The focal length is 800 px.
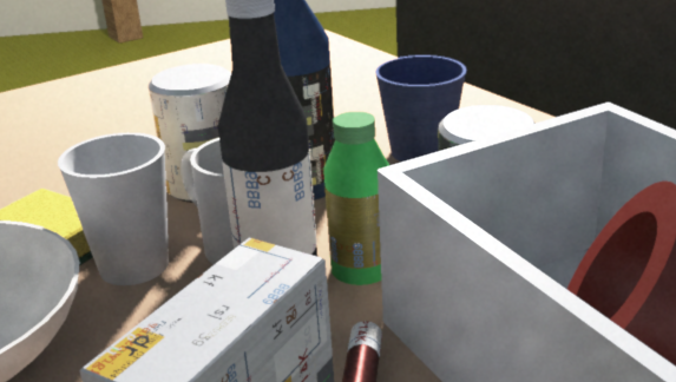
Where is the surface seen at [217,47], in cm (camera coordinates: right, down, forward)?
(-17.1, -20.4, 115.2)

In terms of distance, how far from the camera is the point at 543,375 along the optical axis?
0.41 m

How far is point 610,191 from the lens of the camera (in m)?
0.60

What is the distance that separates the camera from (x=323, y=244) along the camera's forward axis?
665 millimetres

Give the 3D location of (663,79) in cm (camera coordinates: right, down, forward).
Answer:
(39.7, -13.6, 96.2)

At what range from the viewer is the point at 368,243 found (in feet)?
1.95

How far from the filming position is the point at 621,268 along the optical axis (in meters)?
0.46

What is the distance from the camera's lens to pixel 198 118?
27.54 inches

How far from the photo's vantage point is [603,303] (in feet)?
1.50

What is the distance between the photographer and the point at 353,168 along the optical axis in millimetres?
569

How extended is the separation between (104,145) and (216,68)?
0.14 metres

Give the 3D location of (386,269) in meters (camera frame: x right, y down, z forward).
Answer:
(0.033, 0.053, 0.541)

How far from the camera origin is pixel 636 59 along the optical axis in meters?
0.99

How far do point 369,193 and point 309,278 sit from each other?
273 millimetres
